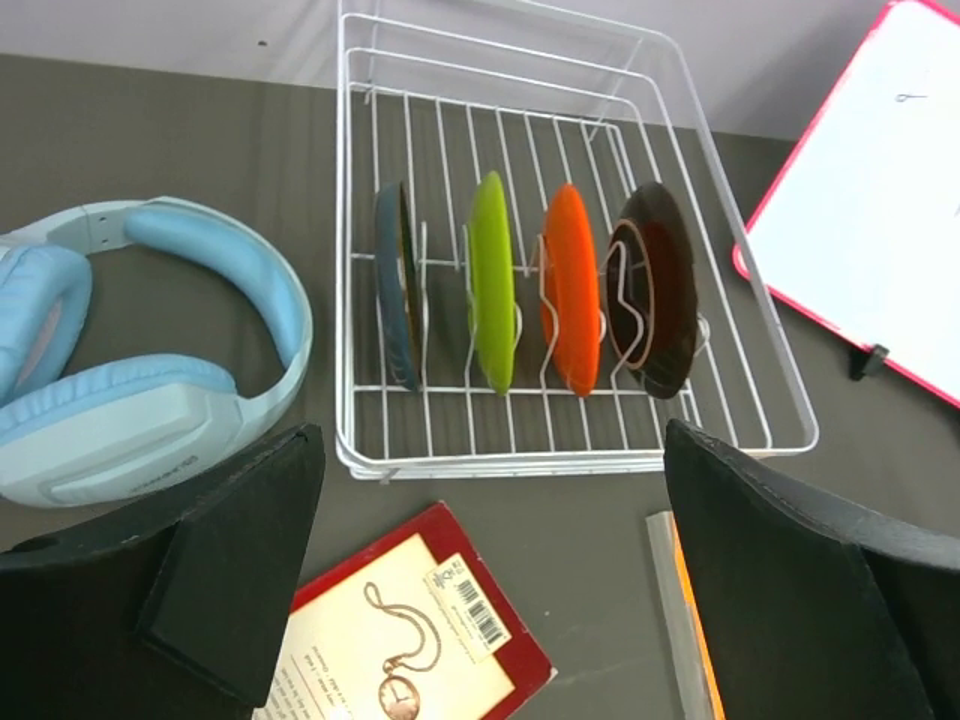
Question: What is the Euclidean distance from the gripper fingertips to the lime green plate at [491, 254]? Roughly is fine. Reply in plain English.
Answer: I estimate 198mm.

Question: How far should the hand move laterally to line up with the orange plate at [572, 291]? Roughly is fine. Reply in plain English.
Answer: 48mm to the right, approximately.

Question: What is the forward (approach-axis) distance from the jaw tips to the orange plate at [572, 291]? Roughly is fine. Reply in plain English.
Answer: Around 178mm forward.

